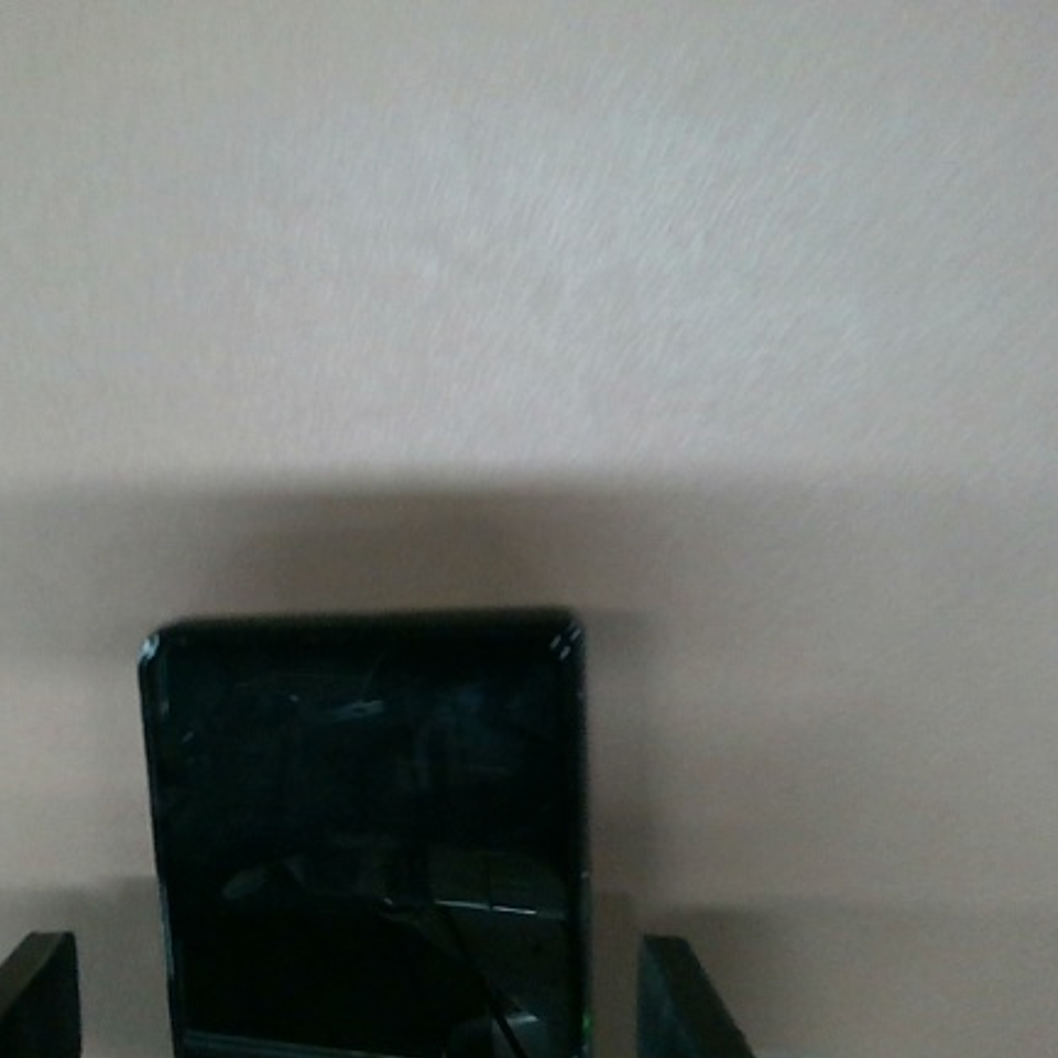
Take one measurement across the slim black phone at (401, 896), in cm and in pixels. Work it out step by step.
Real span ≈ 6.6 cm
Endpoints: (163, 903), (589, 892)
Span in pixels = sqrt((589 - 163)^2 + (903 - 892)^2) = 426 px
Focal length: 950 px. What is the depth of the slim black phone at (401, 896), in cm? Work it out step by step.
Distance = focal length * real span / span in pixels = 950 * 6.6 / 426 = 14.7 cm
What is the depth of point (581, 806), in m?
0.138
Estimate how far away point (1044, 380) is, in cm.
13.6
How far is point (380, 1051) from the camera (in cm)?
14.6
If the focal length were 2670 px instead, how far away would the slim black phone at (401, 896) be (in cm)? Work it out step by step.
Distance = focal length * real span / span in pixels = 2670 * 6.6 / 426 = 41.4 cm
